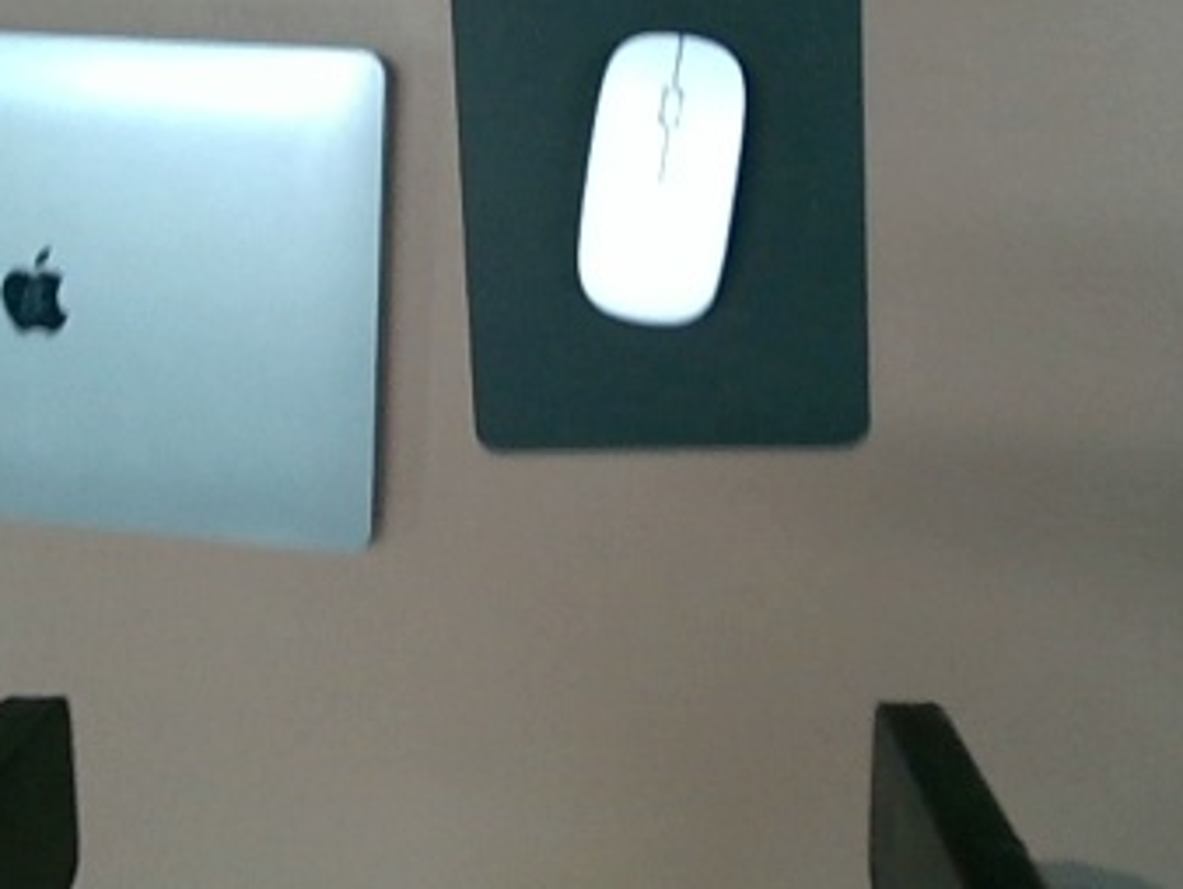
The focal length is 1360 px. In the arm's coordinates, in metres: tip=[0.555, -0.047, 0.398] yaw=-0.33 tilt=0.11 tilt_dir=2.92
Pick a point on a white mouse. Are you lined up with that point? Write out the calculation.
White mouse: pixel (673, 89)
Spot straight below the gripper: (638, 317)
Gap right in the image ≈ 0.016 m
Gap up in the image ≈ 0.090 m
Image right, in the arm's axes = (cos(yaw), sin(yaw)) = (cos(-0.33), sin(-0.33)) = (0.946, -0.324)
Image up, in the arm's axes = (-sin(yaw), cos(yaw)) = (0.324, 0.946)
Move = gap right * image right + gap up * image up = 0.016 * (0.946, -0.324) + 0.090 * (0.324, 0.946) = (0.044, 0.080) m
Goal = tip + move = (0.555, -0.047) + (0.044, 0.080) = (0.599, 0.033) m
Distance to move = sqrt(0.044^2 + 0.080^2) = 0.091 m
Lined up (within 0.02 m)? 0.091 >= 0.02, so no
